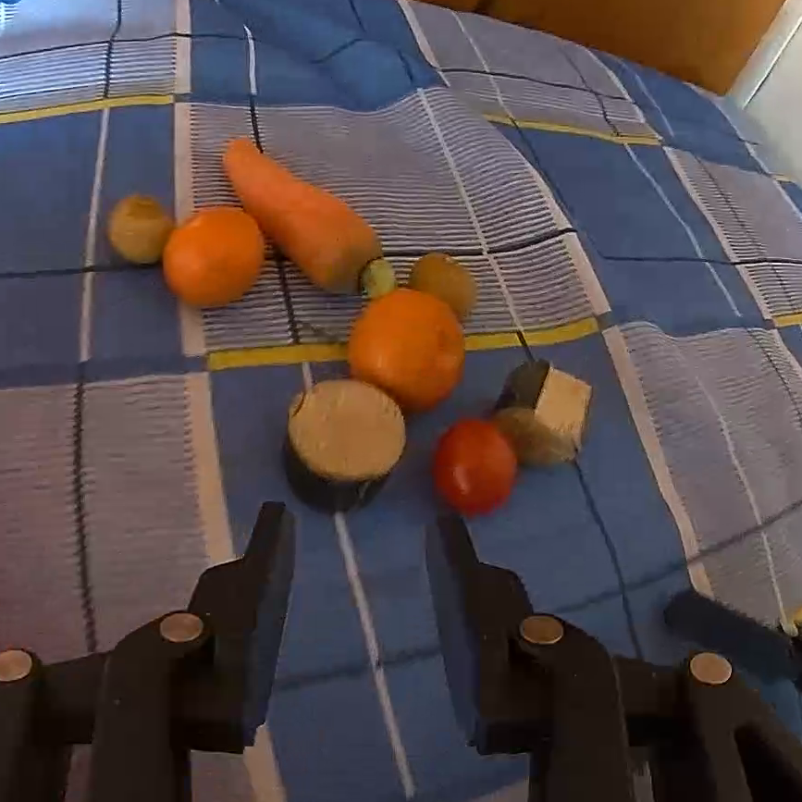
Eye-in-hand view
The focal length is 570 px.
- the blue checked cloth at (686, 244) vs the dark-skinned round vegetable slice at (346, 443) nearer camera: dark-skinned round vegetable slice
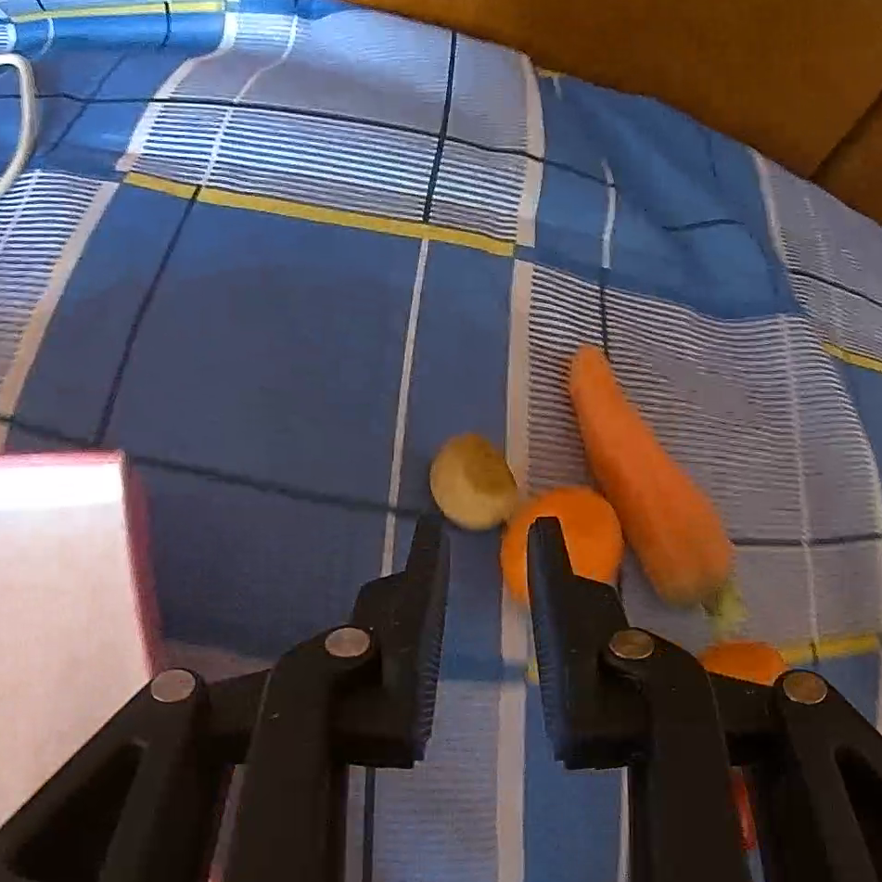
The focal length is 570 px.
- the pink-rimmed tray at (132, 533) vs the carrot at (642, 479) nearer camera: pink-rimmed tray
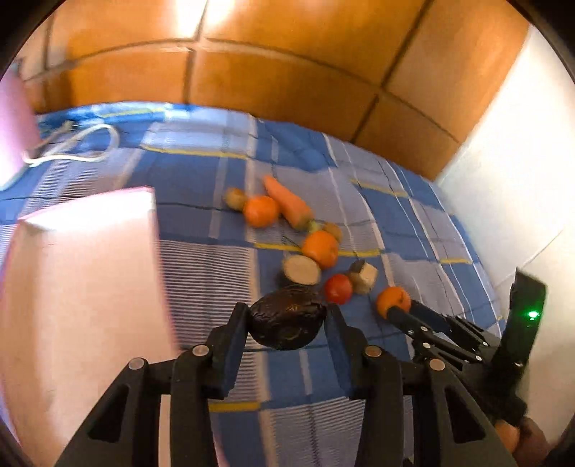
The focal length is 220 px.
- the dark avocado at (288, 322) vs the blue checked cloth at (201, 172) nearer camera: dark avocado
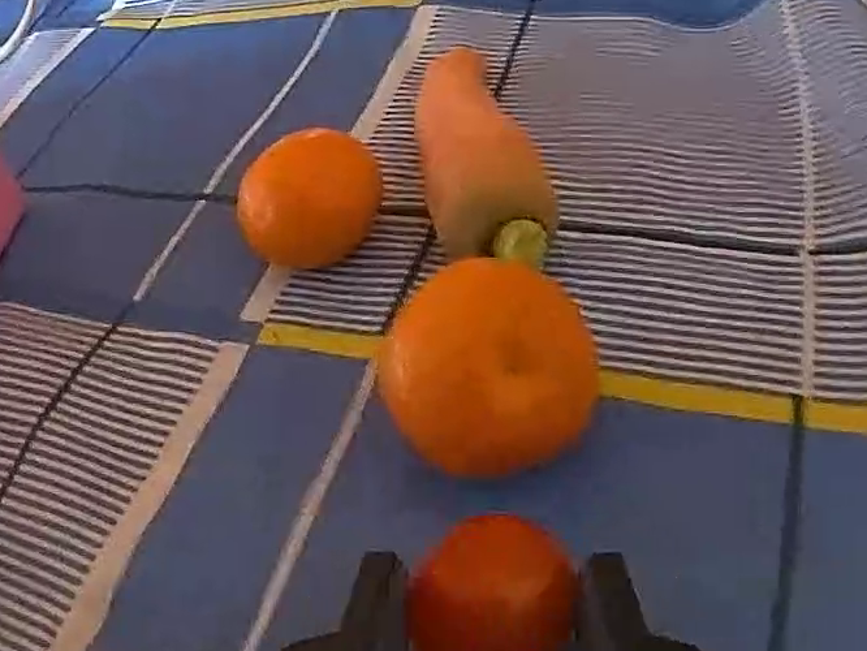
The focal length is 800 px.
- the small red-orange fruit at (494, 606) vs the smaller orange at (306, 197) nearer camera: small red-orange fruit
